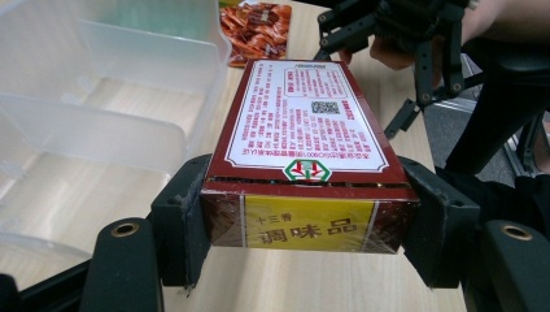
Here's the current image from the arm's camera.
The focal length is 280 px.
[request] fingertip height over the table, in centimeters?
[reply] 11.3 centimeters.
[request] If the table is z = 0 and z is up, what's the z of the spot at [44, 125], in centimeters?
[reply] 3.8 centimeters.
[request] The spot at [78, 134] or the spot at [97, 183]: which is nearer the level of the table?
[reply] The spot at [97, 183].
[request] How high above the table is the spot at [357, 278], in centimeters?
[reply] 0.0 centimeters.
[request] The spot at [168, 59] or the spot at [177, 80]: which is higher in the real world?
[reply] The spot at [168, 59].
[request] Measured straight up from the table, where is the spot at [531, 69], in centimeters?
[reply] 5.4 centimeters.
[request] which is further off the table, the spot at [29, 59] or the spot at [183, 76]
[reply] The spot at [29, 59].
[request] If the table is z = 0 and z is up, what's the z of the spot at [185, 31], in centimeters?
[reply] 4.8 centimeters.
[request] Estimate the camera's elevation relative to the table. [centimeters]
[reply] 20.7 centimeters.
